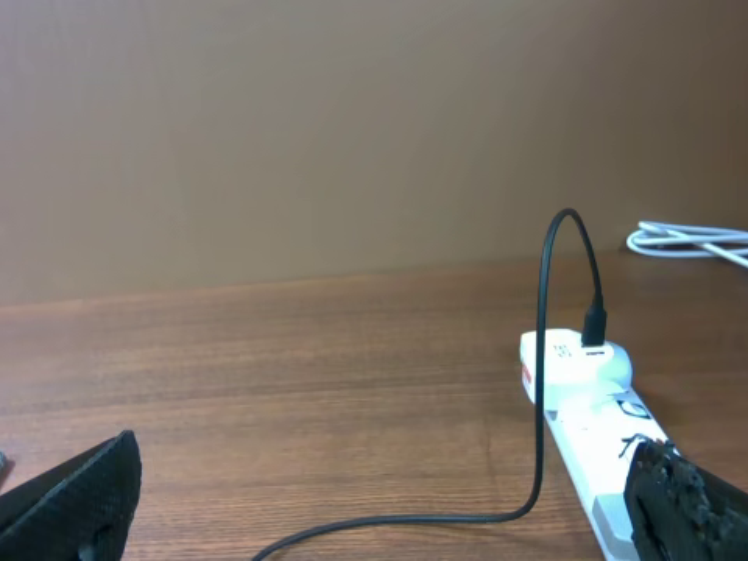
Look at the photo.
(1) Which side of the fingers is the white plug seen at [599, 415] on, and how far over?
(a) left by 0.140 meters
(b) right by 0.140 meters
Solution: b
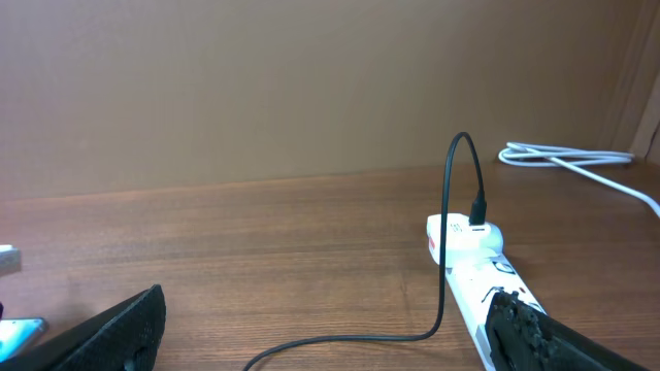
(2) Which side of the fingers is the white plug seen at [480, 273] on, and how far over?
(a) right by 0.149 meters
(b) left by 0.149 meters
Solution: a
